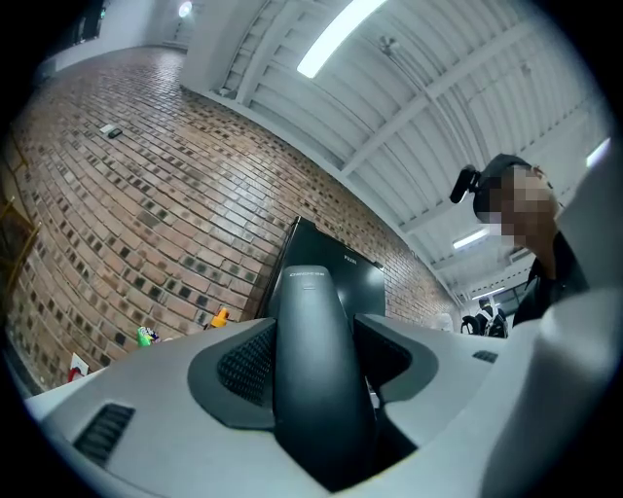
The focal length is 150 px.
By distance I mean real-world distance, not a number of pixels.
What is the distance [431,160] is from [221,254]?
2.422 m

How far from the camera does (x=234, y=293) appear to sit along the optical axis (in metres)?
0.575

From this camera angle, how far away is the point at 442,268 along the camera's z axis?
2.579 meters

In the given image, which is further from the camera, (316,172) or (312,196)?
(316,172)

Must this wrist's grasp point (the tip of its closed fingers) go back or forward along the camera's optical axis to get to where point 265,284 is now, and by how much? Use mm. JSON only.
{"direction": "forward", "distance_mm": 233}

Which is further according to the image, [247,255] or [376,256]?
[376,256]

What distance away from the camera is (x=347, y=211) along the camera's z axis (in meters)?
1.393

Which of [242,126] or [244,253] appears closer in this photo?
[244,253]

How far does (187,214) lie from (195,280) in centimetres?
32.4

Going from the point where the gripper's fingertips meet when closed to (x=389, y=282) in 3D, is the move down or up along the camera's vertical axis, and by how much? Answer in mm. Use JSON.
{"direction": "down", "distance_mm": 304}

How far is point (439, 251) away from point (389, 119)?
8.971 ft

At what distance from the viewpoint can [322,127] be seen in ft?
4.892

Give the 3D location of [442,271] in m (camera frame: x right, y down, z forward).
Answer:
(2.947, 0.570, 2.692)

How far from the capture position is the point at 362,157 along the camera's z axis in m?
1.559

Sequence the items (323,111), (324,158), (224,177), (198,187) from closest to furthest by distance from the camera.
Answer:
(198,187) → (224,177) → (323,111) → (324,158)

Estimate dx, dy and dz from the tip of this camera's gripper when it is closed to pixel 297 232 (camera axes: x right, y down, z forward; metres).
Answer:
(-0.052, -0.093, 0.298)

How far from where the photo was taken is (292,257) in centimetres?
36.6

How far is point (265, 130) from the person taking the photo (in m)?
1.198

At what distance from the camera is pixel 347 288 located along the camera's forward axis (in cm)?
40.9

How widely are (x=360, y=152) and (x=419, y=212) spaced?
4.725ft

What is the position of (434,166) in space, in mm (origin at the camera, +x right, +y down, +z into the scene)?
(1619, -1072, 1480)

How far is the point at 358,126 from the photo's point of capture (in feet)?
4.581

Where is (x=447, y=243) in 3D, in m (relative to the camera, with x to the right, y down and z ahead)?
(2.684, -0.066, 2.339)

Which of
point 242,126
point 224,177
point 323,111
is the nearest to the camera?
point 224,177

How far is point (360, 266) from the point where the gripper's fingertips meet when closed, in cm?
40.3

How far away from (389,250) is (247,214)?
156.3cm

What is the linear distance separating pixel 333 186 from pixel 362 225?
50.7cm
